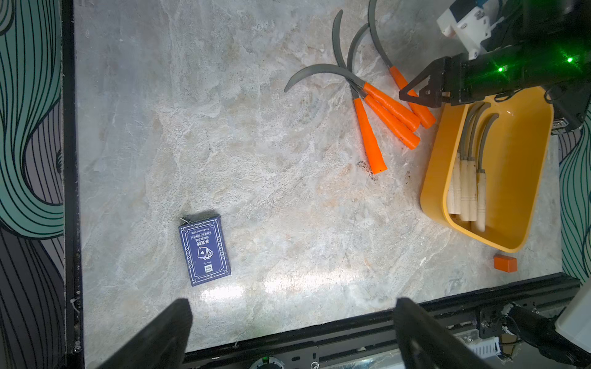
1. fingers to the blue card box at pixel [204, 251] how far
[cm]
26.9 centimetres
